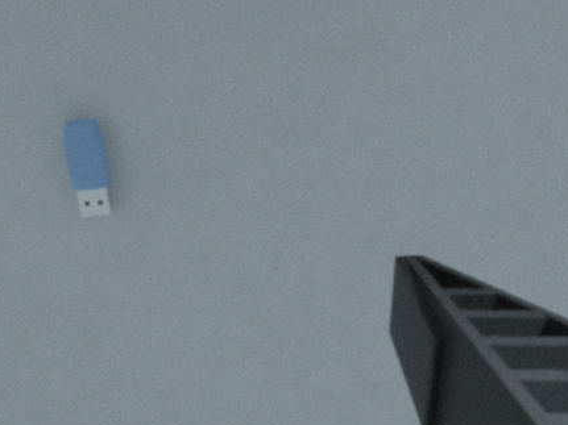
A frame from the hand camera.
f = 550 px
Operator: At what distance from the camera does the point at (52, 229) appear? Tell me briefly.
Robot: Estimated at 225 millimeters.
Operator: For this image, determine the depth of the USB stick at (88, 166). Tell me briefly.
Robot: Somewhere near 207 millimeters.
Operator: Give me the direct distance from the USB stick at (88, 166) to the point at (281, 119). Tell me briefly.
Robot: Close to 76 millimeters.
Operator: how far away is the point at (312, 116) from the camera in this shot
Tell me briefly.
Robot: Somewhere near 214 millimeters.
Operator: Is the point at (75, 153) out past 80 millimeters from the camera? Reply YES or NO.
Robot: YES.
Operator: how far is the point at (451, 49) from the point at (548, 36) in real life
Tell me briefly.
Robot: Close to 36 millimeters.
